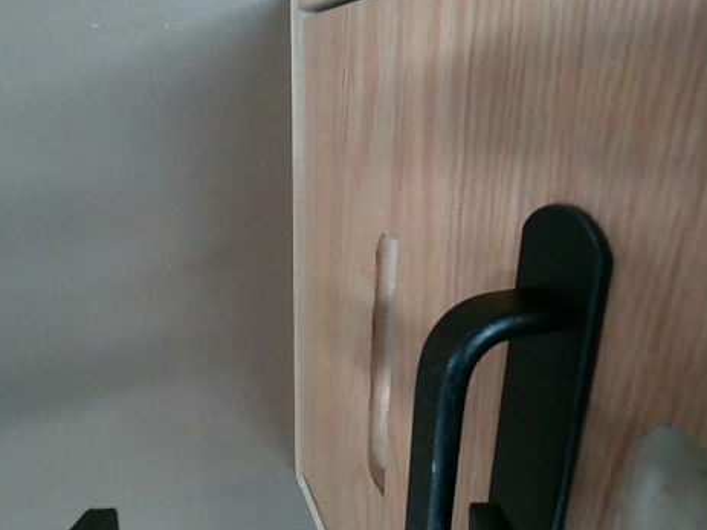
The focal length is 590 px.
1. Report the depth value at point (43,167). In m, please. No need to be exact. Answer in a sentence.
The distance between the lens and point (43,167) is 0.33 m.
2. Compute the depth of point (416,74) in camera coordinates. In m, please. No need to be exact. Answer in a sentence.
The z-distance from the camera to point (416,74) is 0.21 m.
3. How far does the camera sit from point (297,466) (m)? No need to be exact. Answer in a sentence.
Relative to the camera, point (297,466) sits at a depth of 0.44 m.
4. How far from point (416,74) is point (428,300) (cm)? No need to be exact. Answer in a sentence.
A string stretched from point (428,300) to point (416,74) would measure 8 cm.
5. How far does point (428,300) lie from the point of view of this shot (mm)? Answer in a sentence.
Seen from the camera, point (428,300) lies at a depth of 213 mm.
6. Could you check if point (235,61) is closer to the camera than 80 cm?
yes
